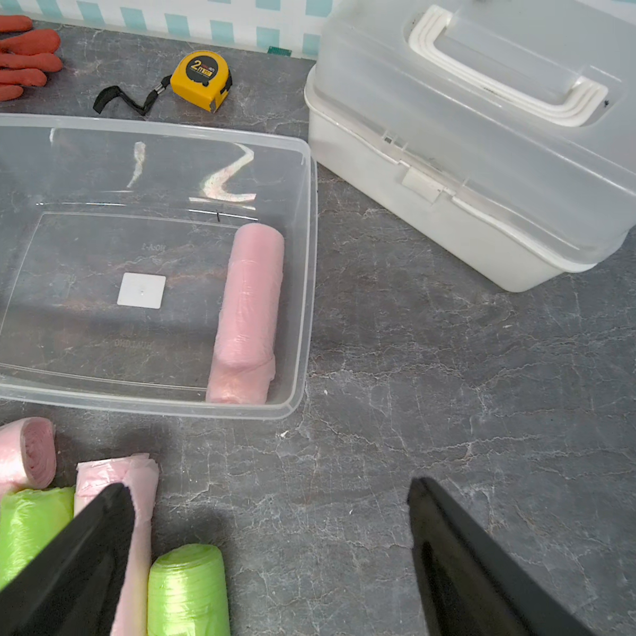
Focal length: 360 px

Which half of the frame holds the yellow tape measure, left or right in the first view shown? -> Left.
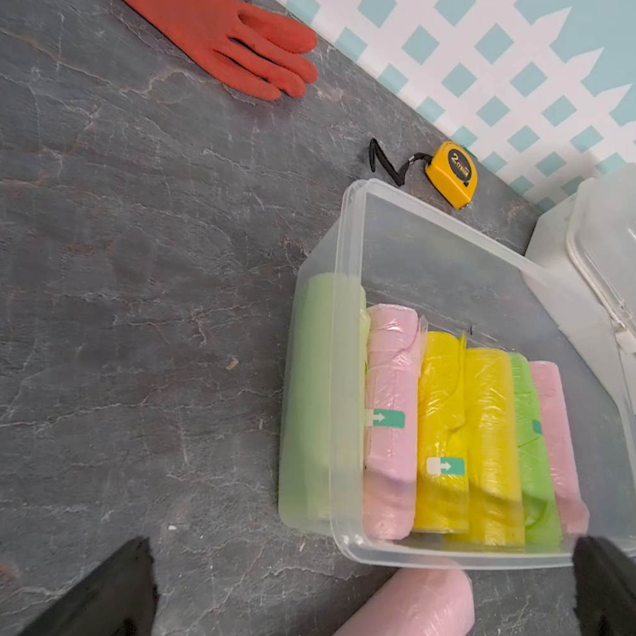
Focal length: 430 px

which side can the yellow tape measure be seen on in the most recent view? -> Right.
